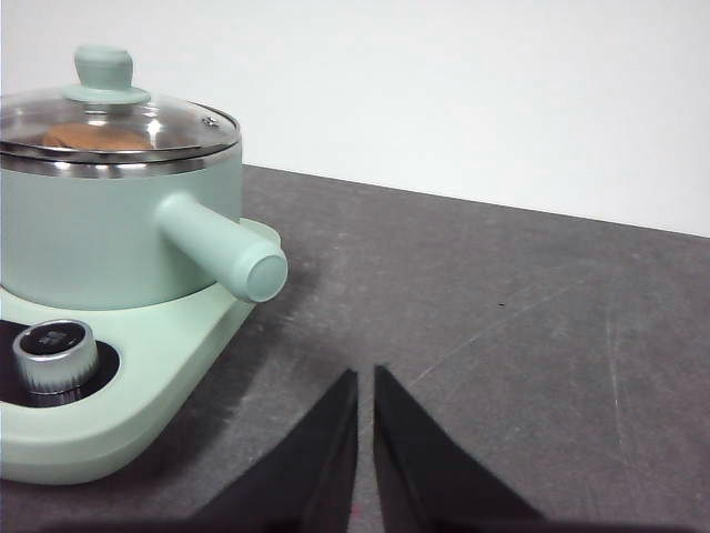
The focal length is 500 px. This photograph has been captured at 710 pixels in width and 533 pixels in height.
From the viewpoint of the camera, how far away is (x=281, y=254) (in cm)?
23.6

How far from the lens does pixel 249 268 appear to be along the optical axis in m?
0.227

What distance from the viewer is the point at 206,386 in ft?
1.035

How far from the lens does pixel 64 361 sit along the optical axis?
22.2cm

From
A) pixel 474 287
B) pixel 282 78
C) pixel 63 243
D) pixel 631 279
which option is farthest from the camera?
pixel 282 78

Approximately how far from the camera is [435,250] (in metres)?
0.546

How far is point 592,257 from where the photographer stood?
58.1 centimetres

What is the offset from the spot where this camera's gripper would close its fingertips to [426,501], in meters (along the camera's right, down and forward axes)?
(0.008, 0.003, -0.053)

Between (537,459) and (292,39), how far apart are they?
0.573m

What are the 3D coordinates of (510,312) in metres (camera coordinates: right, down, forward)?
(0.130, 0.042, 0.444)

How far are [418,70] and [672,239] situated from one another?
0.402m

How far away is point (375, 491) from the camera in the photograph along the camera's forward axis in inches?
10.31

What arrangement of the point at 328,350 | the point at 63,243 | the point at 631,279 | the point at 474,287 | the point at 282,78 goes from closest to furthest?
the point at 63,243
the point at 328,350
the point at 474,287
the point at 631,279
the point at 282,78

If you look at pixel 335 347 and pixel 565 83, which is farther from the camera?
pixel 565 83

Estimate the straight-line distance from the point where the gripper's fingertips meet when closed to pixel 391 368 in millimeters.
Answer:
237

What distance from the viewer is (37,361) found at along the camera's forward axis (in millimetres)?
217

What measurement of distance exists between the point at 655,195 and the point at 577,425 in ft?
1.565

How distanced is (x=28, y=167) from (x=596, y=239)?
23.49 inches

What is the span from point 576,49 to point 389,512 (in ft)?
2.140

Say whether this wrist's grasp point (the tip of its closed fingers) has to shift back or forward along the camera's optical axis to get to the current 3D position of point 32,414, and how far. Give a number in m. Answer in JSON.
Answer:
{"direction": "forward", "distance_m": 0.089}

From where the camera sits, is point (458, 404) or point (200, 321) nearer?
point (200, 321)

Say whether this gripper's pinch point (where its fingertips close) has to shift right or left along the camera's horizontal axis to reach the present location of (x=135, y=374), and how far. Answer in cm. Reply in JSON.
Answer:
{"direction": "left", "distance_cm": 11.1}

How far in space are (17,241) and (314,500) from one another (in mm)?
270

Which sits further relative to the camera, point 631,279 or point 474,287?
point 631,279

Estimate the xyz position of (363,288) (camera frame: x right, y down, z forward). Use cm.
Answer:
(-0.1, 2.1, 45.1)

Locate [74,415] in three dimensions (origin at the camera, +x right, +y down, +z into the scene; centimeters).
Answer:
(-12.3, 6.4, 21.5)

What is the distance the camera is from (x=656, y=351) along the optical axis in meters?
0.415
